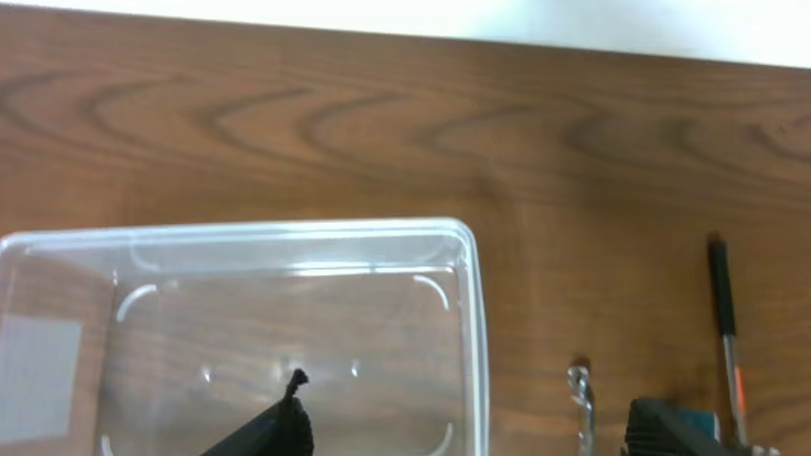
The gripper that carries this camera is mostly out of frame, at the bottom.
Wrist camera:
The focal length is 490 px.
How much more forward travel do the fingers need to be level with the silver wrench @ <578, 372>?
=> 245 mm
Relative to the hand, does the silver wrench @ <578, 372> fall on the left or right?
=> Right
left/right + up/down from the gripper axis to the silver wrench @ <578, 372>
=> 89 mm right and 173 mm down
